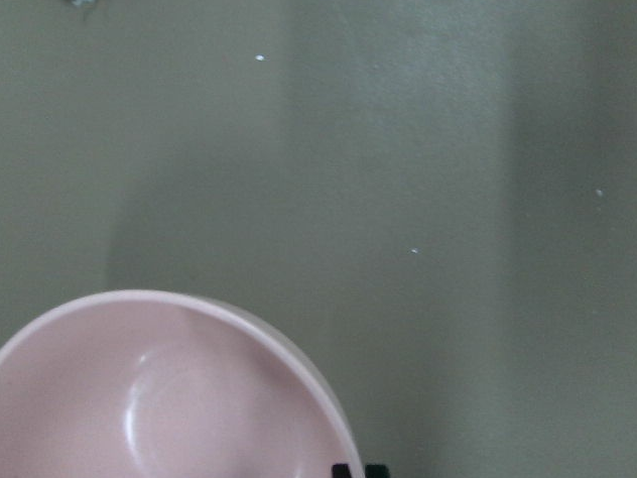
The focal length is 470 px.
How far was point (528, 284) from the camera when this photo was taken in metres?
0.23

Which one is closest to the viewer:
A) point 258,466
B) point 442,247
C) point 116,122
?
point 258,466

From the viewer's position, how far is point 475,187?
0.23 meters

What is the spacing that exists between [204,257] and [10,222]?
12.1 centimetres

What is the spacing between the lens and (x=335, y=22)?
244mm

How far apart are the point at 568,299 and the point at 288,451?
0.15 meters

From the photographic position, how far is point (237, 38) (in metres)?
0.25

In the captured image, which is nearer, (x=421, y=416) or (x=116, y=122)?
(x=421, y=416)

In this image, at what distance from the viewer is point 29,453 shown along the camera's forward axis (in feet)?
0.62

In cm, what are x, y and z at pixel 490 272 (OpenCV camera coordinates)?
(8.6, 1.7, 23.2)

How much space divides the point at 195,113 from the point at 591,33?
0.20 meters

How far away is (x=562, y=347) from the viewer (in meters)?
0.23

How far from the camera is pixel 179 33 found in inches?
10.13

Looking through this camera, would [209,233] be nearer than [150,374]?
No

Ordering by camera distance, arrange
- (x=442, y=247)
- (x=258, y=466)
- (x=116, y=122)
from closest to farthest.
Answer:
(x=258, y=466) < (x=442, y=247) < (x=116, y=122)

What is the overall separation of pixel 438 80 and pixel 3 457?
25.4cm

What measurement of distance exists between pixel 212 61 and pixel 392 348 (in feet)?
0.60

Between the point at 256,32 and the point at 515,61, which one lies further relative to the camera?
the point at 256,32

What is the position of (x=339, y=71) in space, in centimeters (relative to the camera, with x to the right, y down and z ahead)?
(1.1, -8.8, 24.4)

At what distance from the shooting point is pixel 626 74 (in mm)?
223

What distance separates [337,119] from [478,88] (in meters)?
0.07

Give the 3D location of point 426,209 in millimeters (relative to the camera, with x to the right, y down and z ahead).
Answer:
(55, -15, 237)

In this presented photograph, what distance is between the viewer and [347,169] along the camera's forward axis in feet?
0.80
